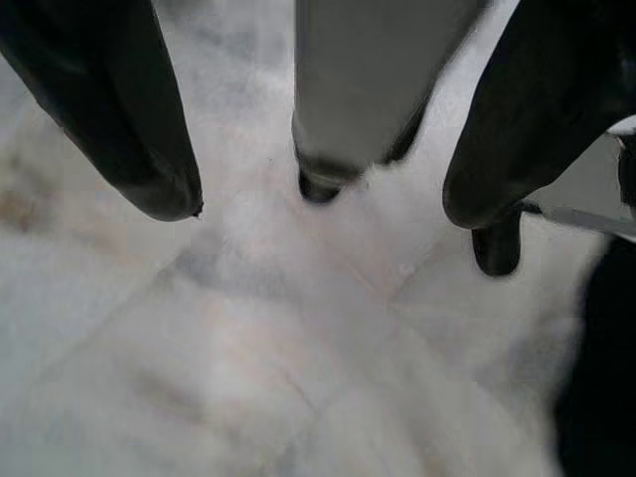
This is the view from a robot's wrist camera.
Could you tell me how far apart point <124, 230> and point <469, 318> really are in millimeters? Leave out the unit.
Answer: 545
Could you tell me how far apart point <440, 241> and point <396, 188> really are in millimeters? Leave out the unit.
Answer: 108
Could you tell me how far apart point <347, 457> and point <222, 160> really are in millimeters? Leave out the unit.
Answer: 491
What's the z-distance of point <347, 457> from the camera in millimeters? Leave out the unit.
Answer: 599
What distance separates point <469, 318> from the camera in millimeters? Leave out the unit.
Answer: 609
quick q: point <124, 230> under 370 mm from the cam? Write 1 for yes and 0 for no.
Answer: 0
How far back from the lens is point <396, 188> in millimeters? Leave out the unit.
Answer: 608
